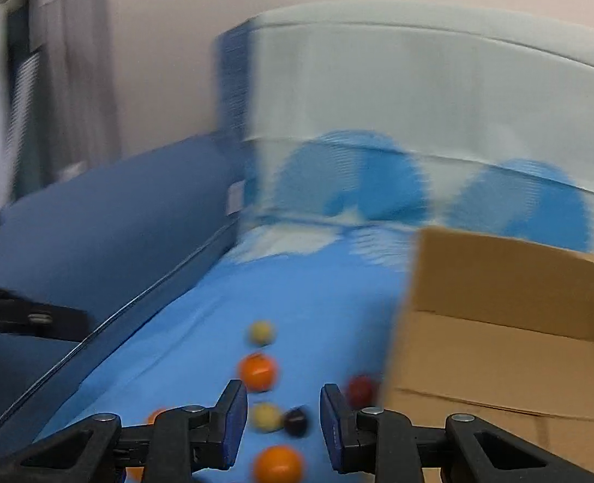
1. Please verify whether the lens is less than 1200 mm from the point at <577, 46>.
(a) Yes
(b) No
a
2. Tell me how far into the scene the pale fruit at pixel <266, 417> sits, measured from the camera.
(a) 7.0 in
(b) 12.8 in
b
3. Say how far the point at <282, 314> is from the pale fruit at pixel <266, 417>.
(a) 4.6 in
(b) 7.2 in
b
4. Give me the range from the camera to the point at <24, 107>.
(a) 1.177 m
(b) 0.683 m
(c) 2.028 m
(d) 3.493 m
b
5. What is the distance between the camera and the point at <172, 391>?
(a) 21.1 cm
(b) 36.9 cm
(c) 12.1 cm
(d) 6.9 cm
b
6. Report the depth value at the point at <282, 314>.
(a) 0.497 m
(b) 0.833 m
a
